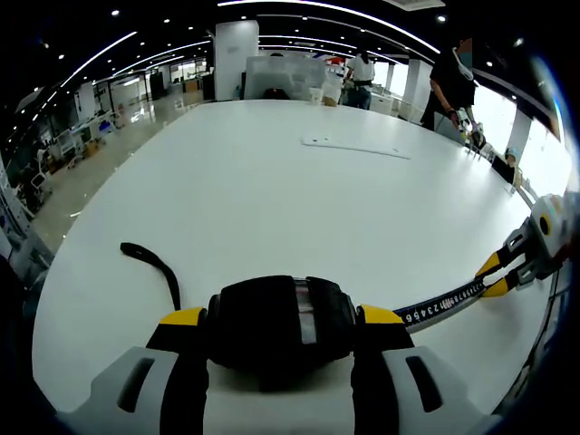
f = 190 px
How far into the scene is the tape measure at [282, 319], counting from the camera? A rough figure will do.
7 cm
Give the depth of pixel [335, 101] relative to the camera. A rough figure will do.
79 cm
depth from camera for pixel [330, 277]
A rough figure will do.
19 cm
What's the z-distance of pixel [417, 285] from the camera? A rough figure will do.
18 cm
400 cm — is pixel [358, 80] closer than that to the camera? (Y/N)
Y
